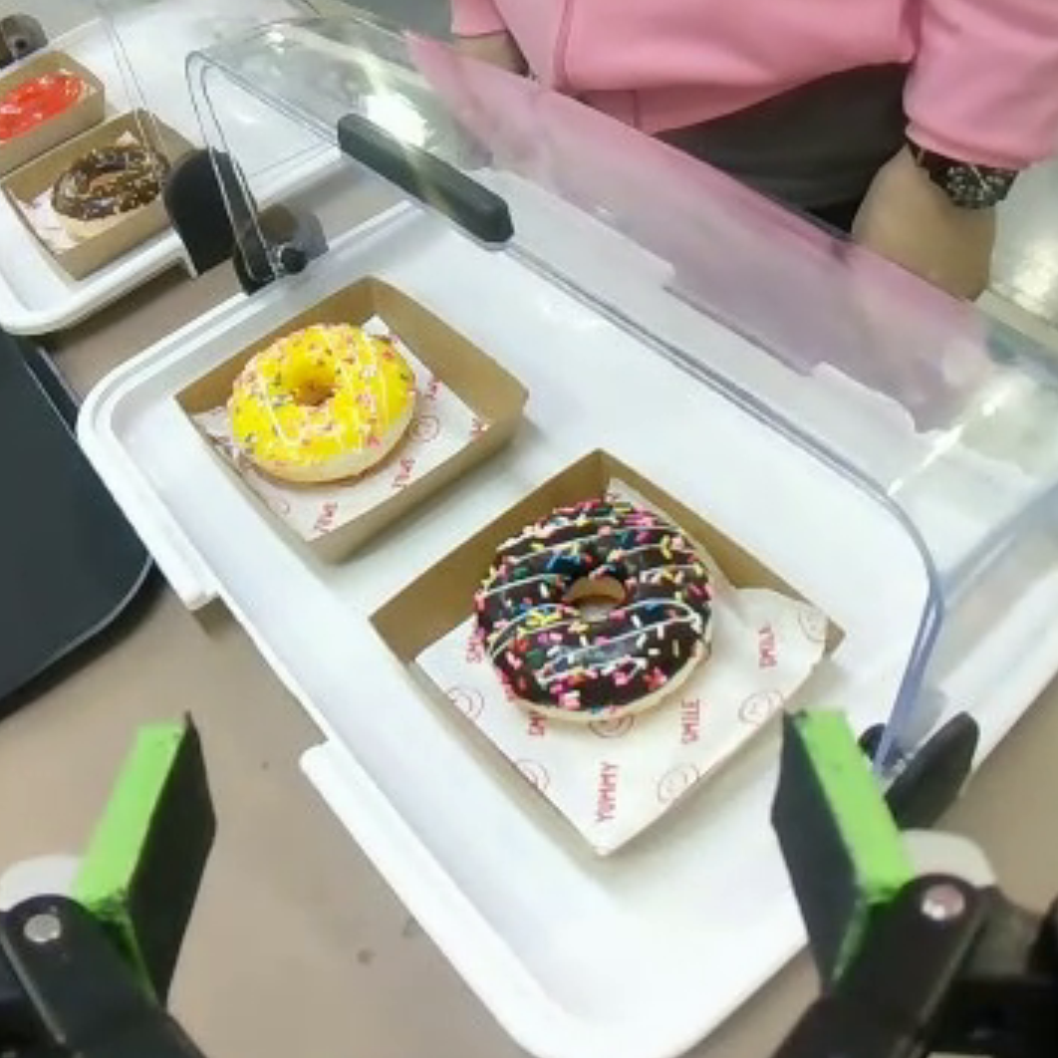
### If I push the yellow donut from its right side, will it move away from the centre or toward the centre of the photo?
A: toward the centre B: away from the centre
B: away from the centre

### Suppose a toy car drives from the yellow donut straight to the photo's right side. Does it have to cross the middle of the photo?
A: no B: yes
B: yes

